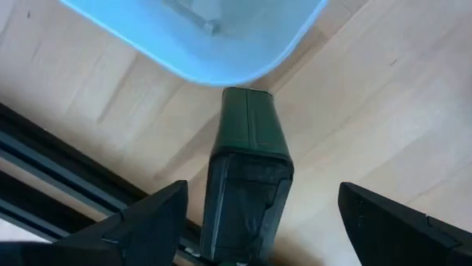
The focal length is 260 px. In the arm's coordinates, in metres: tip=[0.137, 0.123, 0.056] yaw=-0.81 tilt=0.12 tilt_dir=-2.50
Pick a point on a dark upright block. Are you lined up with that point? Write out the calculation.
Dark upright block: pixel (248, 145)
Spot straight below the gripper: (262, 192)
Error right in the image: about -0.006 m
Error up in the image: about 0.024 m
Image right, in the arm's axes = (cos(yaw), sin(yaw)) = (cos(-0.81), sin(-0.81)) = (0.689, -0.724)
Image up, in the arm's axes = (-sin(yaw), cos(yaw)) = (0.724, 0.689)
Move = error right * image right + error up * image up = -0.006 * (0.689, -0.724) + 0.024 * (0.724, 0.689) = (0.013, 0.021) m
New position = tip + move = (0.137, 0.123) + (0.013, 0.021) = (0.150, 0.144) m
Distance to move = sqrt(0.013^2 + 0.021^2) = 0.025 m
Lined up (within 0.02 m)? 0.025 >= 0.02, so no
